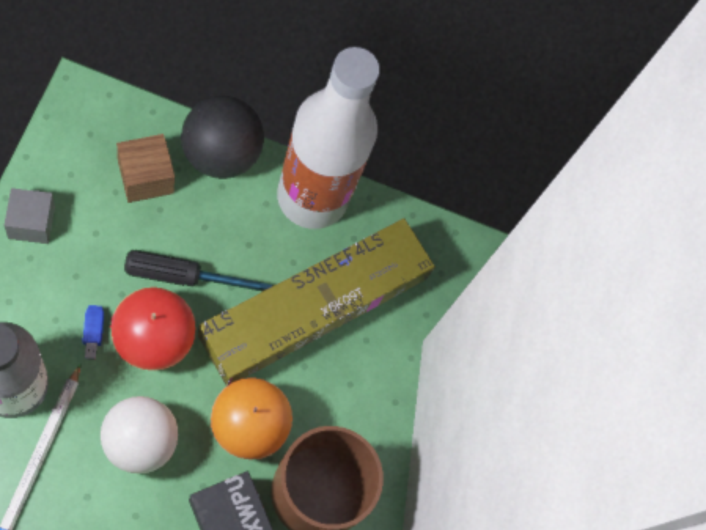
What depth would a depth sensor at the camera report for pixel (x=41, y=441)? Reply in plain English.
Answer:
Pixel (x=41, y=441) is at a depth of 941 millimetres.
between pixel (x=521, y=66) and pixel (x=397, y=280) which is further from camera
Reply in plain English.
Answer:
As for pixel (x=521, y=66) and pixel (x=397, y=280), the farther away is pixel (x=521, y=66).
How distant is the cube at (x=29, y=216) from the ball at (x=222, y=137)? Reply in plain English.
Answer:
Taking depth into account, the ball at (x=222, y=137) and the cube at (x=29, y=216) are 161 millimetres apart.
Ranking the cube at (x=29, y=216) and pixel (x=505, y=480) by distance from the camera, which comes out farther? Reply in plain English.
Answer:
Of the cube at (x=29, y=216) and pixel (x=505, y=480), the one with the larger depth is the cube at (x=29, y=216).
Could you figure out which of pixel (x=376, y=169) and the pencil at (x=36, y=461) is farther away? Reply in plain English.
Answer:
In this photo, of pixel (x=376, y=169) and the pencil at (x=36, y=461), the more distant one is pixel (x=376, y=169).
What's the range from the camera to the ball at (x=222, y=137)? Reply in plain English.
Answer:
The picture puts the ball at (x=222, y=137) at a depth of 980 millimetres.
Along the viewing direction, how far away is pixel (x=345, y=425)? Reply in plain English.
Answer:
Relative to the camera, pixel (x=345, y=425) sits at a depth of 989 millimetres.
